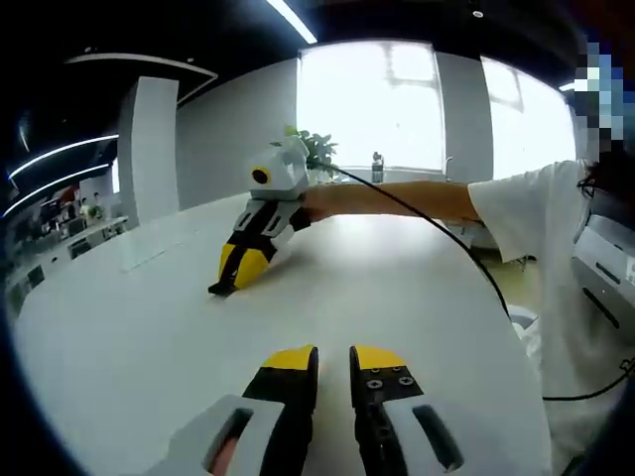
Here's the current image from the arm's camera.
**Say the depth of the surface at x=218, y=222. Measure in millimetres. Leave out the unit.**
558

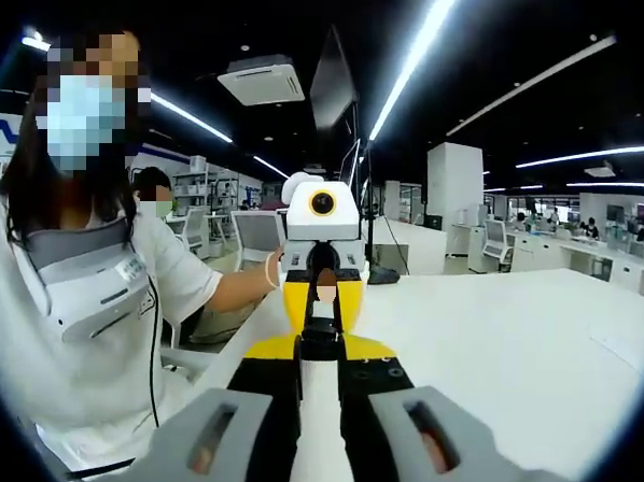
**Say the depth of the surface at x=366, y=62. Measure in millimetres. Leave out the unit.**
2269

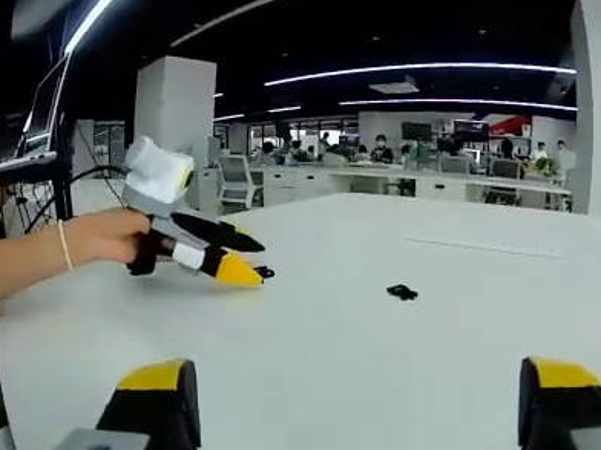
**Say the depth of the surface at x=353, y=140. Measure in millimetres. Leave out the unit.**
4849

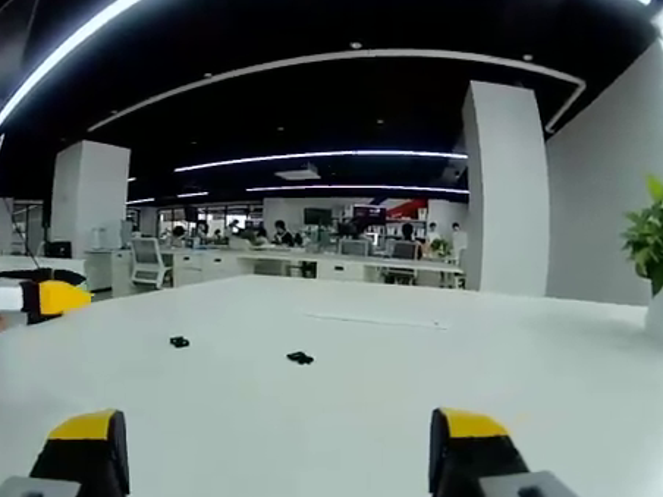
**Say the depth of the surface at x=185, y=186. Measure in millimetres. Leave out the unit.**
4955

